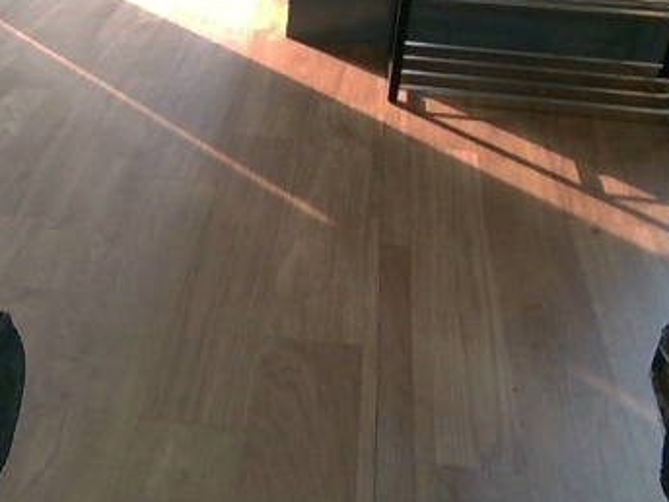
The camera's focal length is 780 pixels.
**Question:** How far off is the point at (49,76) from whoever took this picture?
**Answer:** 122.6 cm

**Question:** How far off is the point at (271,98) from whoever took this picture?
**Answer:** 120.1 cm

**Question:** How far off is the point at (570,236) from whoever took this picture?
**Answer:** 94.5 cm

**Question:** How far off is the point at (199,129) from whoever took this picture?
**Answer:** 110.8 cm

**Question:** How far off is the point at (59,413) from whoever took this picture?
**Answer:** 69.8 cm

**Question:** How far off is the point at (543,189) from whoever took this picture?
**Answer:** 102.4 cm

